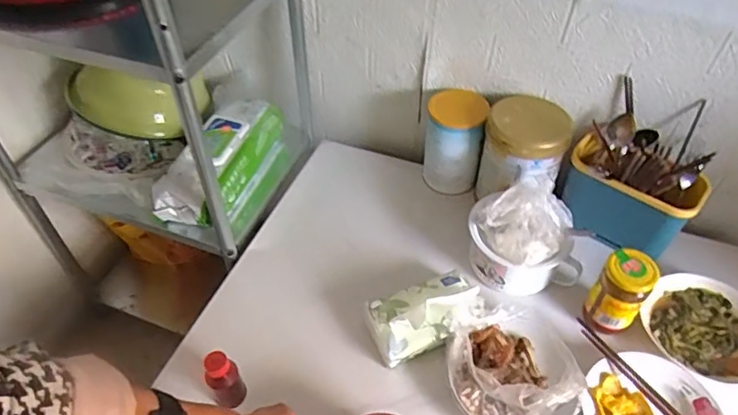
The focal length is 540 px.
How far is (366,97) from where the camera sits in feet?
3.30

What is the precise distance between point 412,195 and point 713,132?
48.6 centimetres

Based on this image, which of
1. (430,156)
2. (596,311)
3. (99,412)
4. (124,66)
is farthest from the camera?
(430,156)

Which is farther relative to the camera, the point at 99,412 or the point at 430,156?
the point at 430,156

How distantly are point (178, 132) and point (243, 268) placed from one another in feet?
0.89

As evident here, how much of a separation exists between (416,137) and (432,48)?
19.9 cm

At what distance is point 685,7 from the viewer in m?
0.70

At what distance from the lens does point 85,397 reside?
1.078 feet

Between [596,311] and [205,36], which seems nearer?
[205,36]

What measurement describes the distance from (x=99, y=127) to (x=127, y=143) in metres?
0.07

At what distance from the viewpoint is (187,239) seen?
2.905 feet

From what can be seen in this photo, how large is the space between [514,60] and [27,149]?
92.1 cm

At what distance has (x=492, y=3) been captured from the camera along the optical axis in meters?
0.78

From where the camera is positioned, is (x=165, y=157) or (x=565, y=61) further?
(x=165, y=157)

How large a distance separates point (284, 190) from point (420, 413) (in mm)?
449

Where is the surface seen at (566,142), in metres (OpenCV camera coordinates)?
(0.287, -0.095, 0.787)

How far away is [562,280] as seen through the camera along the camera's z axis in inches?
31.81

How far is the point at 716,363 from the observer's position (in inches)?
28.92

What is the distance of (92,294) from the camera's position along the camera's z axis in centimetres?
125.5

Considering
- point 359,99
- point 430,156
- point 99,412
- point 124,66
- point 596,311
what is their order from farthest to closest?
point 359,99
point 430,156
point 596,311
point 124,66
point 99,412

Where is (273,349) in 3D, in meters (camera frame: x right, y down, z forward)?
(-0.140, 0.207, 0.788)

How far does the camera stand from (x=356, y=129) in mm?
1070

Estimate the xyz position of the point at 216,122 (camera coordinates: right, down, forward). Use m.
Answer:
(-0.259, -0.145, 0.913)
